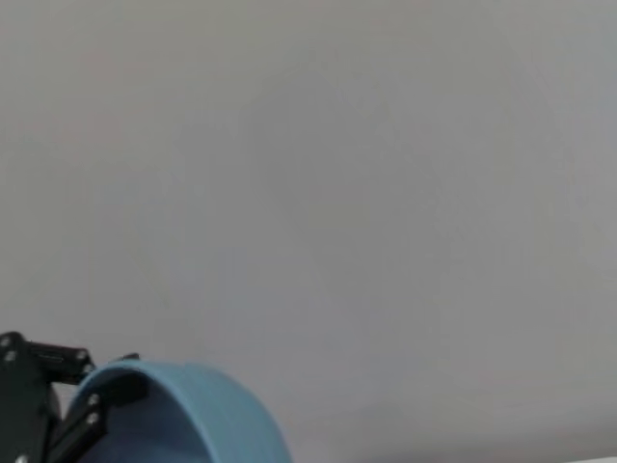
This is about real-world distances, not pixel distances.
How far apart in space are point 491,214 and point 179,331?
34.2 centimetres

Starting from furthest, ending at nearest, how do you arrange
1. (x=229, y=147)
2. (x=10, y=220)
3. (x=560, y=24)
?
(x=10, y=220) → (x=229, y=147) → (x=560, y=24)

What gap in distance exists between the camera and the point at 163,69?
1.406 ft

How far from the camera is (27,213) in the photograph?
22.62 inches

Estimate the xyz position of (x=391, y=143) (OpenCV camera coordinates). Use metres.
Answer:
(0.051, -0.059, 0.386)

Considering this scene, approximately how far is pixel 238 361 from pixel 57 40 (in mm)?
325

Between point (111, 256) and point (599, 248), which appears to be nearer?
point (599, 248)

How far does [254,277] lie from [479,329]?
0.190m

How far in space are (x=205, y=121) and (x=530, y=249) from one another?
24.7 cm

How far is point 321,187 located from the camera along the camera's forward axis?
427mm

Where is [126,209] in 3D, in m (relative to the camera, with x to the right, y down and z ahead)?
(-0.167, -0.020, 0.520)

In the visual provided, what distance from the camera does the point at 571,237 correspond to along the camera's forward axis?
369 millimetres

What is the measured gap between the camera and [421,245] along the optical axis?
1.372ft

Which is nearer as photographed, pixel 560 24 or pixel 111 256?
pixel 560 24

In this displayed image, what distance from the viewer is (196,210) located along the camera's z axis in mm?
488

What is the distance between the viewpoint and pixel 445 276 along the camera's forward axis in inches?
16.66

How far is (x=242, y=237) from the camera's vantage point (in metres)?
0.483

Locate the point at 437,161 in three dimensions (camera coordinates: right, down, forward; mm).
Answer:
(79, -46, 380)

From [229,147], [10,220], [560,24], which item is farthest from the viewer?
[10,220]

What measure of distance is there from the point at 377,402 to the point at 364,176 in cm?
22.3

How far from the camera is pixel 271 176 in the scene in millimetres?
438

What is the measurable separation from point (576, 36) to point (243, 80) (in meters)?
0.210
